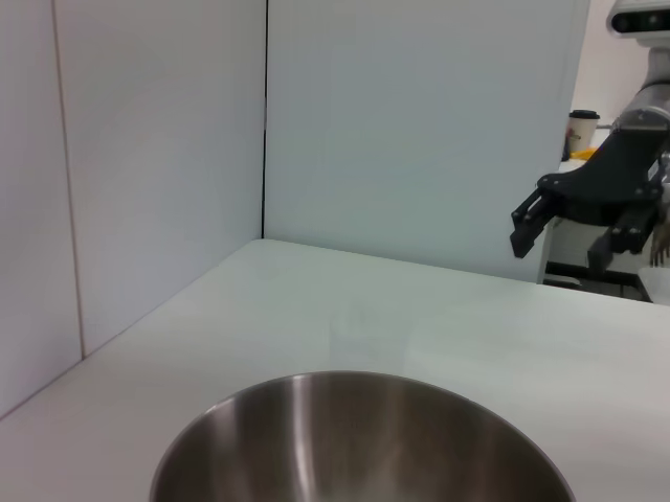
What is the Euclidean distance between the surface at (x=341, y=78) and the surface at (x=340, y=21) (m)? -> 0.070 m
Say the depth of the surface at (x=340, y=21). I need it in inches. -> 31.9 in
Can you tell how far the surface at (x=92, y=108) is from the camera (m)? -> 0.545 m
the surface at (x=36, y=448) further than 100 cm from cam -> no
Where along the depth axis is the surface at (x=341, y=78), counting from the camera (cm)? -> 83.4 cm
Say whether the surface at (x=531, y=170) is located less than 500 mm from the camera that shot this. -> no
